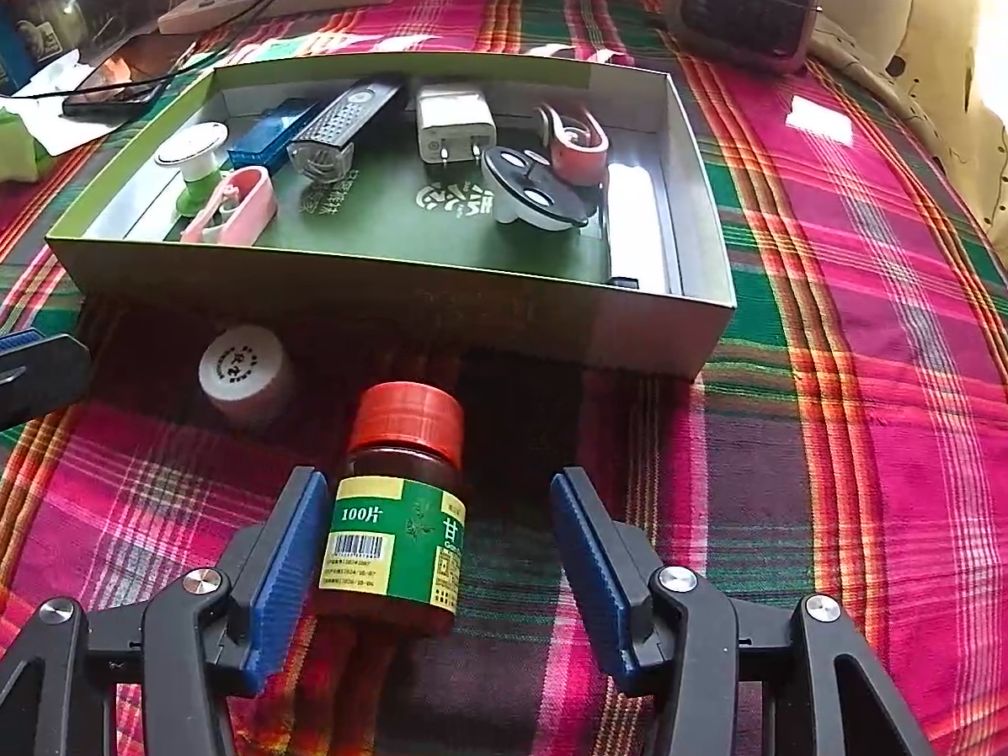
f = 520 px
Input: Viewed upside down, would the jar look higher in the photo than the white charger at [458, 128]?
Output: yes
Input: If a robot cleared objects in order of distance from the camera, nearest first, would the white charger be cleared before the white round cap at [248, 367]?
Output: no
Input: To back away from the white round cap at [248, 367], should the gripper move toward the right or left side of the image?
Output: right
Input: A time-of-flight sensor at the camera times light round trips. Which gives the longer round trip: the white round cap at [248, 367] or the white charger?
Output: the white charger
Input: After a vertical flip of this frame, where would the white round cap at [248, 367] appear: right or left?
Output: left
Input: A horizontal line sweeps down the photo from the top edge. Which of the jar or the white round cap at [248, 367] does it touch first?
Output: the white round cap
